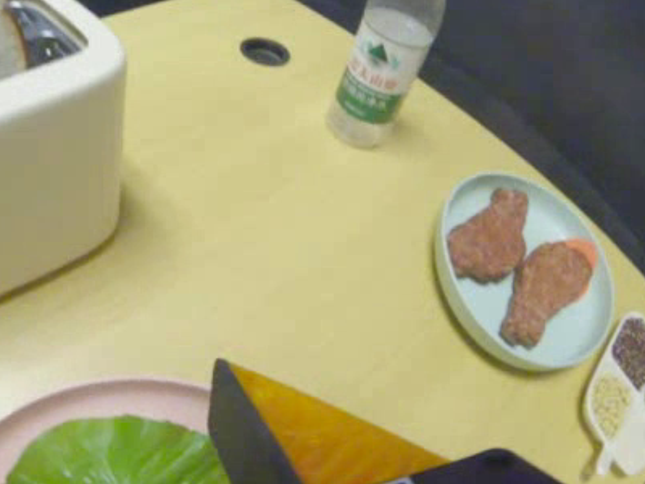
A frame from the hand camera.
which one is more distant point (200, 405) or point (497, 296) point (497, 296)
Looking at this photo, what's the depth of the table at pixel (258, 247)? Answer in cm. Round it. Digits only. 39
Give me the depth of point (320, 231). Answer in cm. Round it. Digits only. 42
When you look at this photo, can you tell me which of the two, point (192, 0) or point (274, 399), is positioned farther away from the camera that took it? point (192, 0)
Let me know the depth of point (310, 279). Answer in cm. Round it. Digits only. 39
What's the spatial distance between the table at pixel (258, 247) and point (310, 279)? Answer in cm. Round it. Digits only. 5
